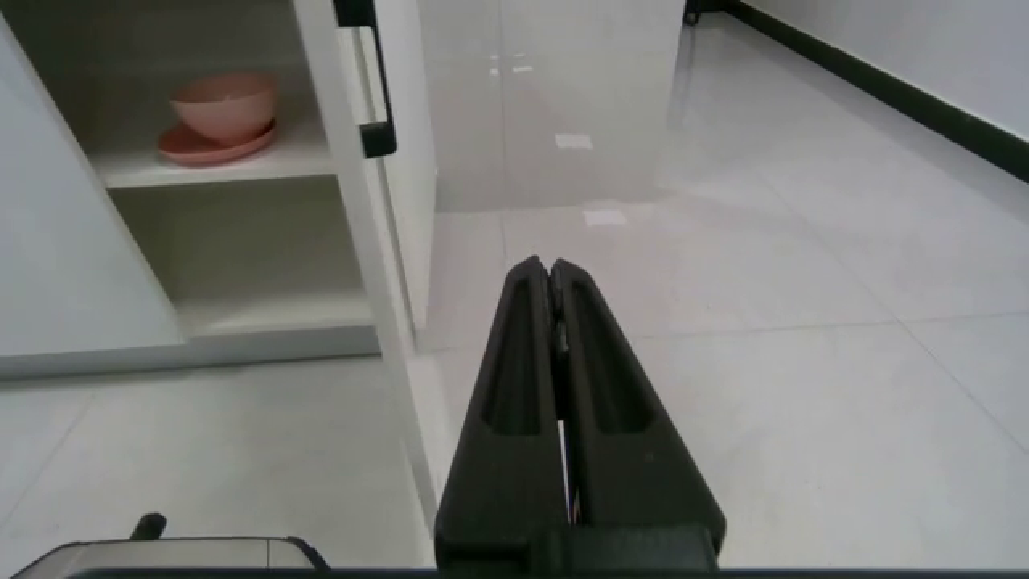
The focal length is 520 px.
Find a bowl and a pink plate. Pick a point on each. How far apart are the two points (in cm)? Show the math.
Bowl: at (222, 105), depth ≈ 68.3 cm
Pink plate: at (195, 151), depth ≈ 70.5 cm
Offset in the image plane ≈ 7.5 cm
Depth offset = 70.5 - 68.3 = 2.2 cm
Total distance = √(offset in the image plane² + depth offset²) = √(7.5² + 2.2²) = 7.8 cm
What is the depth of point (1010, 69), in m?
1.294
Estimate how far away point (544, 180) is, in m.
1.377
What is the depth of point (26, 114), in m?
0.609
